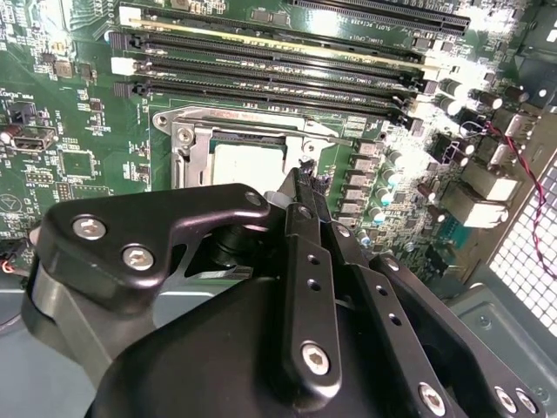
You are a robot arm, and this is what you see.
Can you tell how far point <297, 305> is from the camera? approximately 0.075 metres
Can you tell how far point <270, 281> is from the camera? approximately 0.090 metres
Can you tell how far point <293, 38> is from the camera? approximately 0.167 metres
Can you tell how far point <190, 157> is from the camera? approximately 0.188 metres
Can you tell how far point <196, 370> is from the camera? approximately 0.061 metres
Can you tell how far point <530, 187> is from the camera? approximately 0.199 metres
